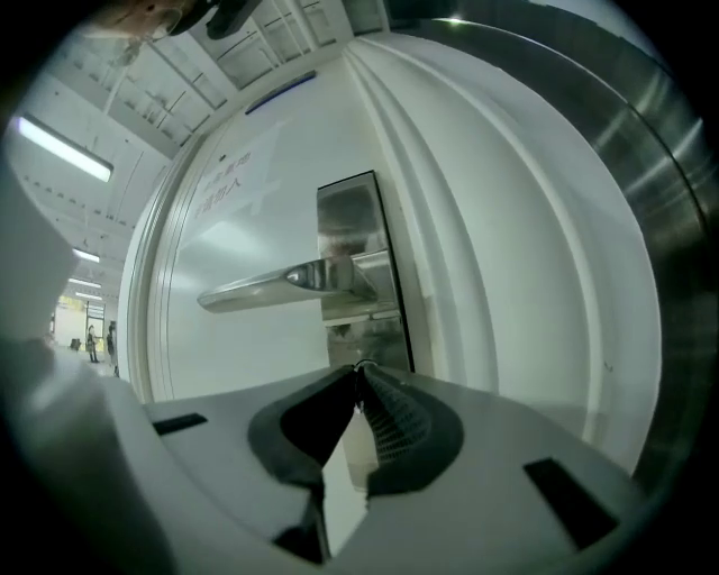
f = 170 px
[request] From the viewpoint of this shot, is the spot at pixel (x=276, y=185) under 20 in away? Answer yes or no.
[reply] Yes
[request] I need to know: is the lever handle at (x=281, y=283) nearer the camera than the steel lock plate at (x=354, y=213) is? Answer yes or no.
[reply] Yes
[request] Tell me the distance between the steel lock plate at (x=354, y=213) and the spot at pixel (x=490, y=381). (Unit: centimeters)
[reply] Looks like 17.1 cm.
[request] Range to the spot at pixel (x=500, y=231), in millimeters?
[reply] The camera is 85 mm from the spot at pixel (x=500, y=231).
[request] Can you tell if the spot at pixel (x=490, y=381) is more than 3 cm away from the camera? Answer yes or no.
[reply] Yes
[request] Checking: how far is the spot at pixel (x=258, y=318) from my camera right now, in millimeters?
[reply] The depth is 176 mm.
